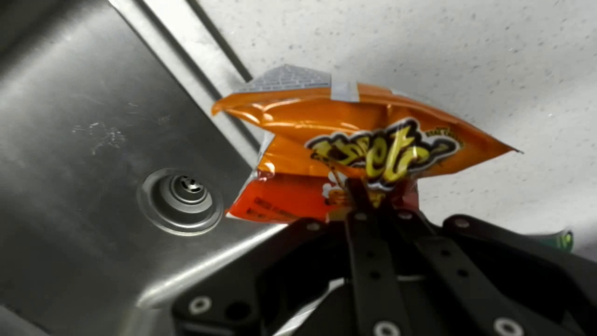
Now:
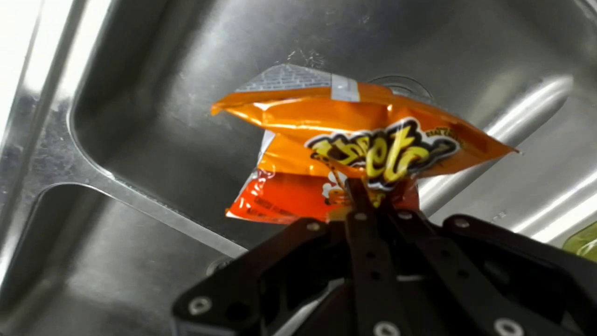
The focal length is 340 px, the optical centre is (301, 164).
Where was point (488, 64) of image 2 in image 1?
hidden
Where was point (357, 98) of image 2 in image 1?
moved
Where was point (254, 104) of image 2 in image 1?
moved
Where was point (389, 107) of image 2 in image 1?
moved
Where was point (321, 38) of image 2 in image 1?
[123, 121]
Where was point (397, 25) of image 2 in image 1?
[192, 133]
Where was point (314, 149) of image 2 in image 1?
moved
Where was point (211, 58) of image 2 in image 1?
[11, 102]
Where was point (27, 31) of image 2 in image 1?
out of view
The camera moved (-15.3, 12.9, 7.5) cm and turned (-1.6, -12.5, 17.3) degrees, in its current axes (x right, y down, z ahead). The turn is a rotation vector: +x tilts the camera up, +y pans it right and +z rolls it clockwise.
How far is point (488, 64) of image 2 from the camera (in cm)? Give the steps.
Match in image 1: hidden, so can't triangulate
Depth by eye ≈ 38.7 cm
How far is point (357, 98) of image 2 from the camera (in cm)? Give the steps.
Match in image 1: it moved, so can't triangulate
Depth by eye ≈ 13.3 cm
